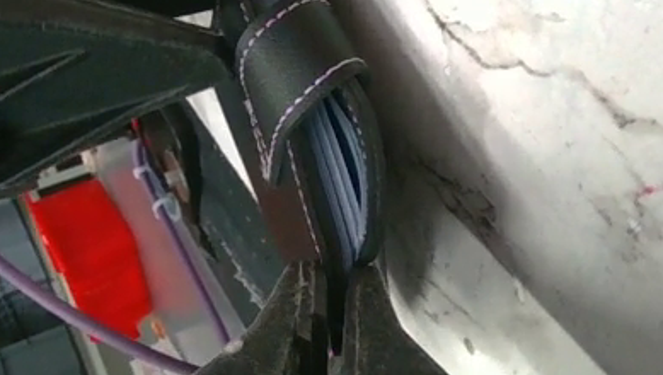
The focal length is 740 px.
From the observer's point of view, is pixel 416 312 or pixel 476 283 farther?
pixel 416 312

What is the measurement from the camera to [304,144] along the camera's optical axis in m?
0.14

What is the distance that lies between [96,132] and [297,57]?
8.2 centimetres

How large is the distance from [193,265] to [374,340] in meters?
0.41

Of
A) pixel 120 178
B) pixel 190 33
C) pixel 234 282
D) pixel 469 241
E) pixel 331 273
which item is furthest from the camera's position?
pixel 120 178

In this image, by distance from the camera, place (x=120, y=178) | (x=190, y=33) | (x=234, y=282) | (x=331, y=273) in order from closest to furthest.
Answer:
(x=331, y=273) → (x=190, y=33) → (x=234, y=282) → (x=120, y=178)

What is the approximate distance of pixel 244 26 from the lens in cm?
16.8

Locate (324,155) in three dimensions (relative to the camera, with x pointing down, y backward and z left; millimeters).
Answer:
(-6, -144, 1)

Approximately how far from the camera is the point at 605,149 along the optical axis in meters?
0.11

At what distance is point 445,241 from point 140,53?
8.6 centimetres

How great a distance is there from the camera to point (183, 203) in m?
0.43

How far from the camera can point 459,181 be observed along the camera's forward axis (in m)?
0.15

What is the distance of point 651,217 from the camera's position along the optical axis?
0.11 m

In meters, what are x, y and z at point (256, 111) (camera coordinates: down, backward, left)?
(-0.016, -0.153, 0.015)

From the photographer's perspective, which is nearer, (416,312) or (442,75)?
(442,75)

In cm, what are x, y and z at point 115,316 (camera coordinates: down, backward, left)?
(13.8, -80.7, 23.2)

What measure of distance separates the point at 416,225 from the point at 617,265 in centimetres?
6.7

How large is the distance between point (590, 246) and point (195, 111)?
0.26 metres

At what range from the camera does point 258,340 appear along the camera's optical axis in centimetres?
10.1

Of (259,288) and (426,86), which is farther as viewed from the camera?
(259,288)

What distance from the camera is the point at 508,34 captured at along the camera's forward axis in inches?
4.76

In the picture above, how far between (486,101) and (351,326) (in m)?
0.05

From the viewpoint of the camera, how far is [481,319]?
0.17 metres
